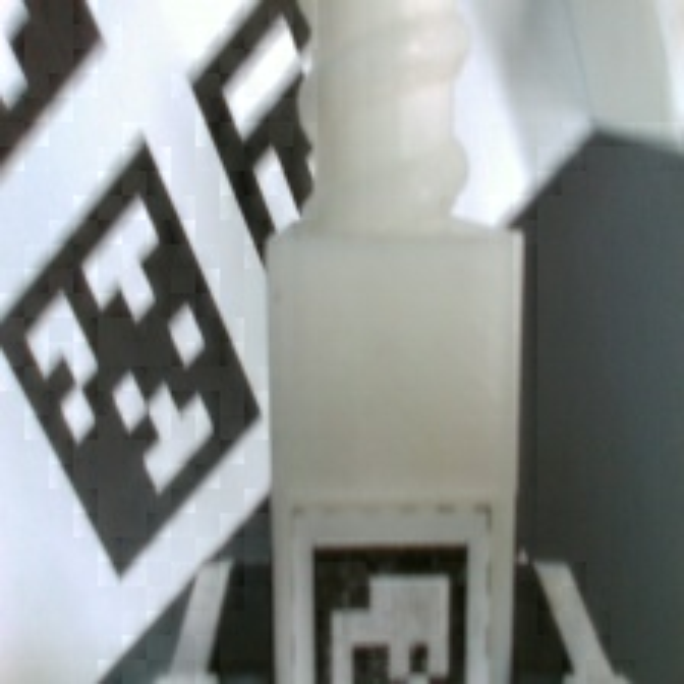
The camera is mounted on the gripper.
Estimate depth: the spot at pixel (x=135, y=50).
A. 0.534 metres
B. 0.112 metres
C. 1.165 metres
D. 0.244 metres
B
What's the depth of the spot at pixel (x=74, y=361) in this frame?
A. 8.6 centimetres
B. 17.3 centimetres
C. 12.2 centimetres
C
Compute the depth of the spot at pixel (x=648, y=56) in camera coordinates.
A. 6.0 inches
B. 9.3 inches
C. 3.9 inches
C
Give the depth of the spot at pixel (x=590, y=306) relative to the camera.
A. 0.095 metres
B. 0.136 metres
B
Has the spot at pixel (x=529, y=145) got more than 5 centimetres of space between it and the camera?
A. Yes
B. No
A
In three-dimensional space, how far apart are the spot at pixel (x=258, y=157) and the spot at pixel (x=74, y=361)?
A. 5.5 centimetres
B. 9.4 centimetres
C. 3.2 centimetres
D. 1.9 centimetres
A
